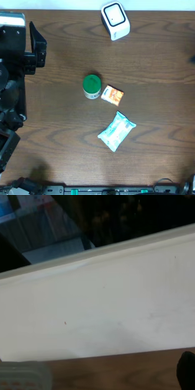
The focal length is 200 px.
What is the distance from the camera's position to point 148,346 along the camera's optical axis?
68.9cm

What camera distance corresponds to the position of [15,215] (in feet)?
1.780

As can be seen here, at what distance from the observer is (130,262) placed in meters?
0.544

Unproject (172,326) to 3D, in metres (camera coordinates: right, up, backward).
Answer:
(0.228, -0.105, -0.640)

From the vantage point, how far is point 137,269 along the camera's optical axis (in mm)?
552

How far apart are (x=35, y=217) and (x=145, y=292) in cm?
37.3

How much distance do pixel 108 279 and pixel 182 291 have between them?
8.03 inches

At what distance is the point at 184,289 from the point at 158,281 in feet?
0.238

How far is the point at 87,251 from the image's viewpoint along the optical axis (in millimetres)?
575

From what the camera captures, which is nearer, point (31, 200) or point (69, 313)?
point (31, 200)

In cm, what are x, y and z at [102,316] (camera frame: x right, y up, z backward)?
(1.5, -7.7, -64.2)

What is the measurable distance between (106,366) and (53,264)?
0.382 m

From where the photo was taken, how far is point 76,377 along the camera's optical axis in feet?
2.222

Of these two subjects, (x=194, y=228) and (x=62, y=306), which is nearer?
(x=194, y=228)

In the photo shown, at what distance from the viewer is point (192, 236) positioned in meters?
0.501

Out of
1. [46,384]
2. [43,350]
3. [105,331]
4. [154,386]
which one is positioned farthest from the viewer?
[43,350]

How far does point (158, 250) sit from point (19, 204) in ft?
1.280

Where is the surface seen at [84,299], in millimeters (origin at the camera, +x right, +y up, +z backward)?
(-40, -22, -615)

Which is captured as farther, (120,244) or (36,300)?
(36,300)

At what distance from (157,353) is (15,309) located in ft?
1.622

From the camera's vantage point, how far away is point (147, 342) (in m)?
0.680

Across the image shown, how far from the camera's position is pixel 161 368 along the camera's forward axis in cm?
63.4

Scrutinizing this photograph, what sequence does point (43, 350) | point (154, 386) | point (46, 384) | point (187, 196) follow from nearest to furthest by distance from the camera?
point (46, 384) < point (187, 196) < point (154, 386) < point (43, 350)
